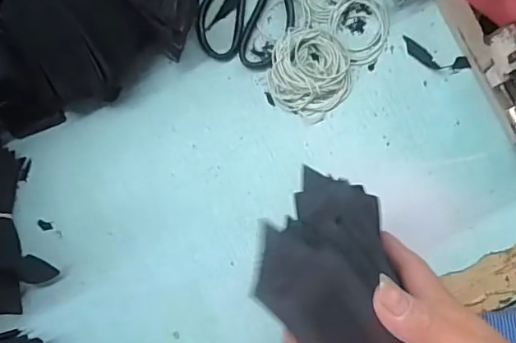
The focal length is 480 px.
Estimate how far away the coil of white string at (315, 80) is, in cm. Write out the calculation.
Endpoints: (310, 28), (310, 121)
Actual span ≈ 8.7 cm
Apparent span = 121 − 28 = 93 px
Distance = focal length × actual span / apparent span = 480 × 8.7 / 93 = 44.9 cm
